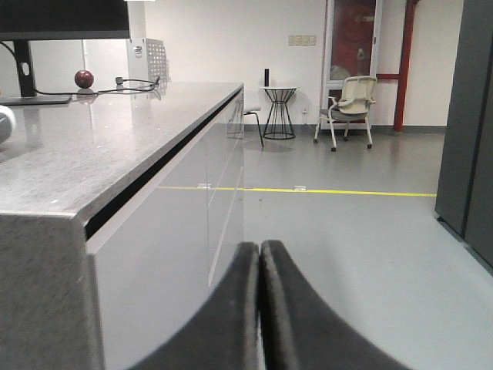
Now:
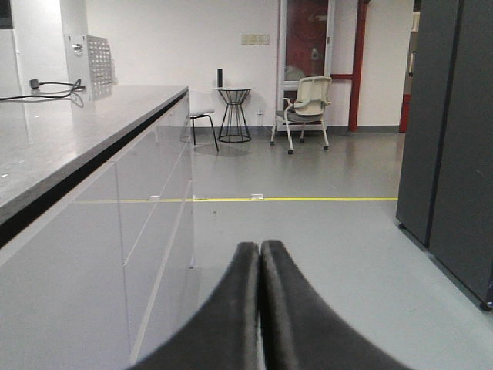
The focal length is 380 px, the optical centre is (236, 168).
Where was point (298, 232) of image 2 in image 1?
[338, 220]
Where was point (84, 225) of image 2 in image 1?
[190, 172]
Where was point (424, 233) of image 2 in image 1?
[460, 226]
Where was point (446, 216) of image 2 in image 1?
[482, 207]
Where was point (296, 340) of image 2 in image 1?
on the gripper
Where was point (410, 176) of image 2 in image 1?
[449, 171]
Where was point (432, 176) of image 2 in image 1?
[470, 170]
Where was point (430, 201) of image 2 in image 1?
[468, 194]
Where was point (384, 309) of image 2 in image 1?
[416, 287]
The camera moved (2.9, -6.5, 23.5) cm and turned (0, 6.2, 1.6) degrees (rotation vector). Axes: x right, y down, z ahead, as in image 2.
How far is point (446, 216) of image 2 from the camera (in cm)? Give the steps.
Same point in image 1: (482, 207)
Lens distortion: small
Corrected for the turn = (482, 207) rotated by (0, -6.2, -1.6) degrees = (428, 199)
Parallax in x = 428 − 446 = -18 px
Pixels from centre = 428 − 236 = 192 px
Depth = (focal length × move right − pixels from centre × move ahead) / parallax = (380 × 2.9 − 192 × 23.5) / (-18) = (1102 − 4512) / (-18) = -3410 / (-18) = 189.4 cm
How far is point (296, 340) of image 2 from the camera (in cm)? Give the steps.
Same point in image 1: it moves with the camera, so can't triangulate
Depth by eye ≈ 6.8 cm
